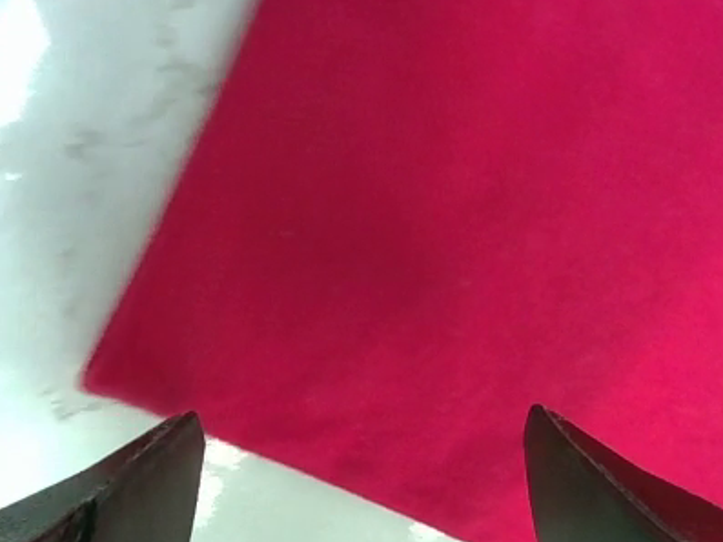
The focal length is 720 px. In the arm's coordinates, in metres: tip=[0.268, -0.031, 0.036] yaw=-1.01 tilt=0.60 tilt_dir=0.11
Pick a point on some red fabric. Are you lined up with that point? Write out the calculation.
Red fabric: at (594, 162)
Spot straight below the gripper: (330, 387)
Gap right in the image: about 0.066 m
Gap up in the image: about 0.051 m
Image right, in the arm's axes = (cos(yaw), sin(yaw)) = (cos(-1.01), sin(-1.01)) = (0.532, -0.847)
Image up, in the arm's axes = (-sin(yaw), cos(yaw)) = (0.847, 0.532)
Move = gap right * image right + gap up * image up = 0.066 * (0.532, -0.847) + 0.051 * (0.847, 0.532) = (0.078, -0.029) m
Target = tip + move = (0.268, -0.031) + (0.078, -0.029) = (0.346, -0.060) m
Length of the move = sqrt(0.078^2 + (-0.029)^2) = 0.083 m
Lined up (within 0.02 m)? 0.083 >= 0.02, so no
